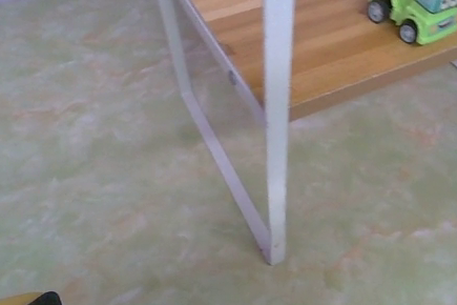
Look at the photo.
**Question:** How far forward of the tool tip is the light wooden board at pixel column 346, row 55, along the tool axis?
1) 145 mm
2) 1361 mm
3) 645 mm
4) 306 mm
**Answer:** 1

**Question:** I'd like to know the vertical offset, gripper frame, from my fingers' line to the light wooden board at pixel column 346, row 55. (in millimetres)
**Answer:** 15 mm up

**Question:** Is it a move to the right to line the TCP up with the light wooden board at pixel column 346, row 55?
1) Yes
2) No
**Answer:** 1

